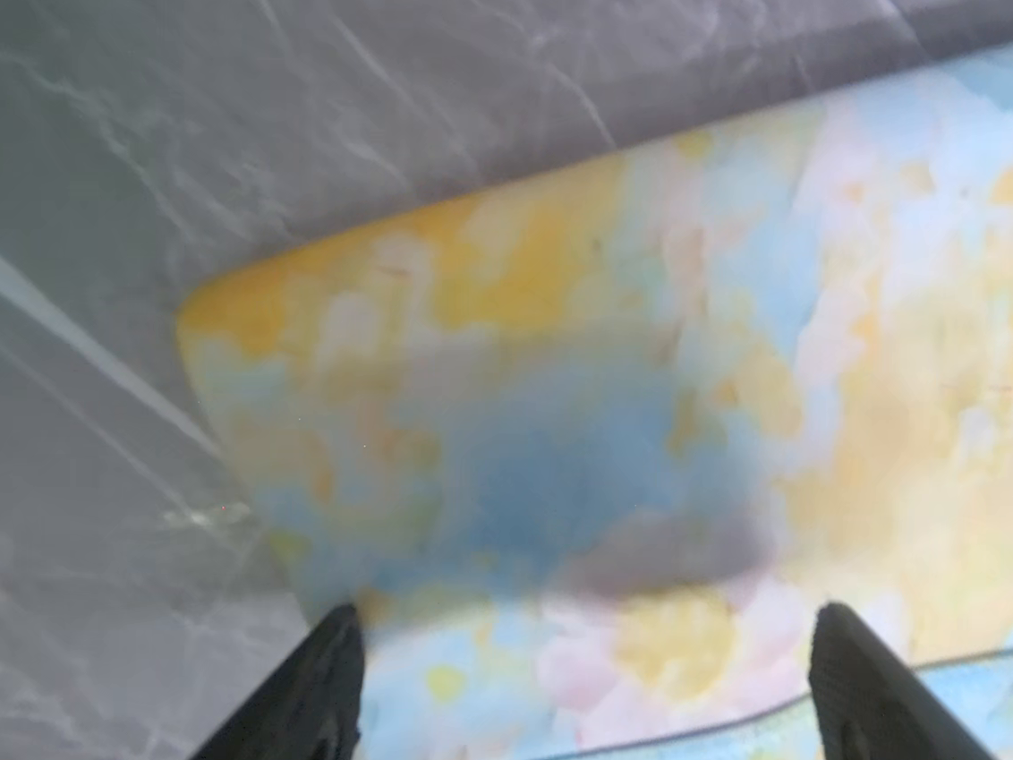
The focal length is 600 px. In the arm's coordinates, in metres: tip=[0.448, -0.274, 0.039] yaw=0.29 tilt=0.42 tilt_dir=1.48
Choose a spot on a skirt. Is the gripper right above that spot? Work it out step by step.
Skirt: pixel (776, 349)
Going straight down, the gripper lands at: (579, 611)
Offset right in the image ≈ 0.033 m
Offset up in the image ≈ 0.042 m
Image right, in the arm's axes = (cos(yaw), sin(yaw)) = (cos(0.29), sin(0.29)) = (0.958, 0.286)
Image up, in the arm's axes = (-sin(yaw), cos(yaw)) = (-0.286, 0.958)
Move = offset right × image right + offset up × image up = 0.033 × (0.958, 0.286) + 0.042 × (-0.286, 0.958) = (0.020, 0.050) m
Goal = tip + move = (0.448, -0.274) + (0.020, 0.050) = (0.468, -0.224) m
Distance to move = √(0.020² + 0.050²) = 0.054 m
Lined up (within 0.02 m)? 0.054 ≥ 0.02, so no
